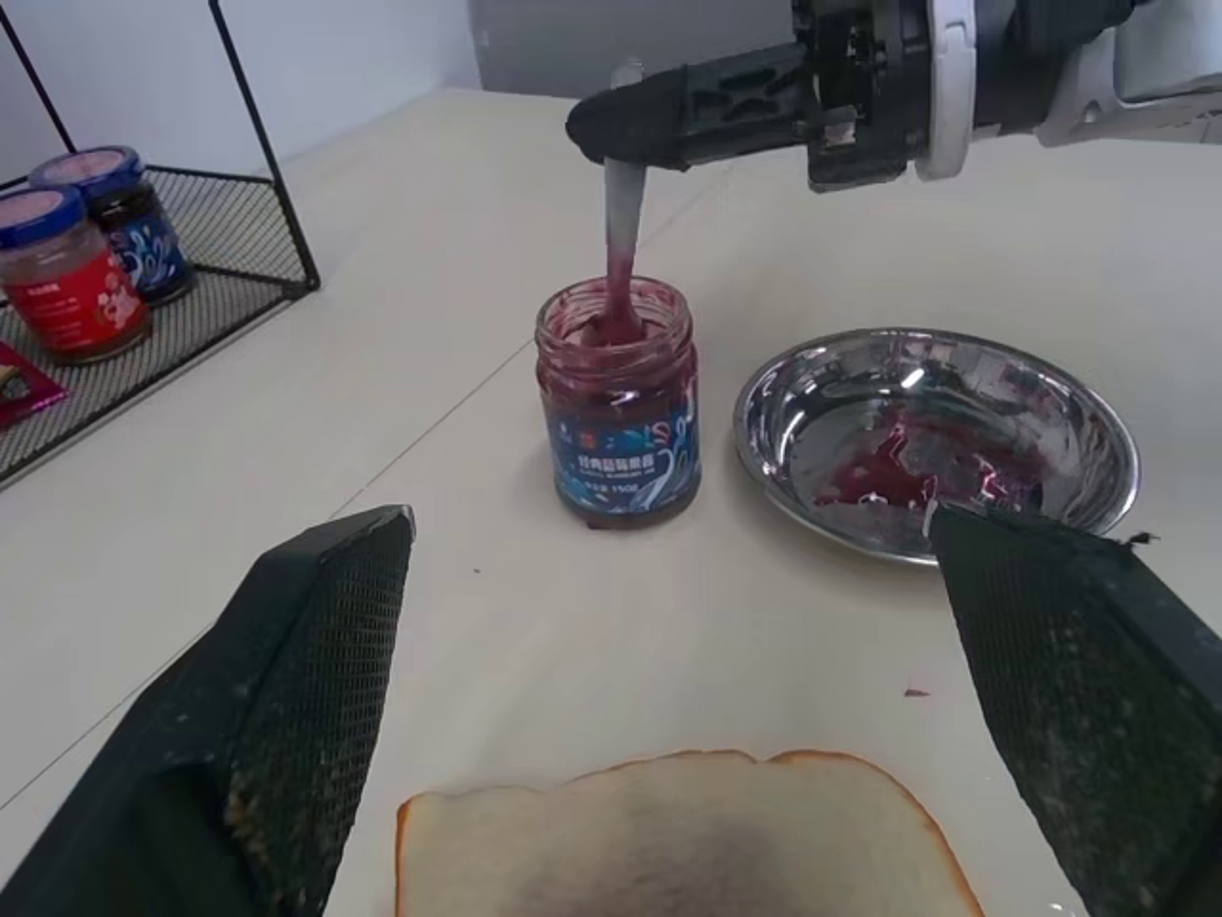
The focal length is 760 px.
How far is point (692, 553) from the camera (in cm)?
26.9
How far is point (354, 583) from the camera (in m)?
0.08
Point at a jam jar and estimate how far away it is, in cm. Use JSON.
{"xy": [617, 402], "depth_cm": 24.1}
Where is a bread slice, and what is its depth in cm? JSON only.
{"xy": [694, 831], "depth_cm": 18.7}
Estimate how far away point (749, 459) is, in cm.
27.4
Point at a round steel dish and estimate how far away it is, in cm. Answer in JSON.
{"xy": [863, 428], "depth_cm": 30.5}
